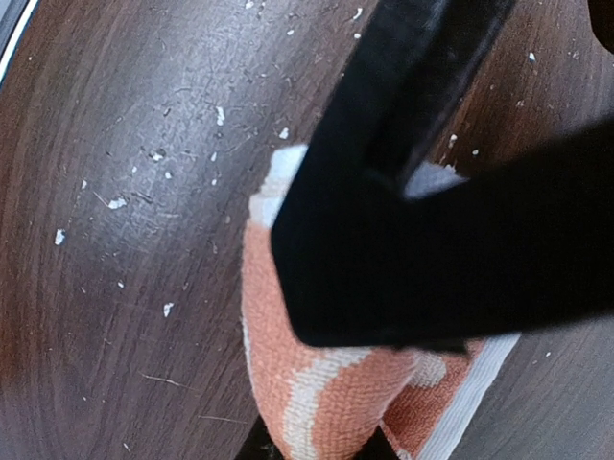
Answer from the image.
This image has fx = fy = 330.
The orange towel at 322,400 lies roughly 0.045 m from the fingertips.
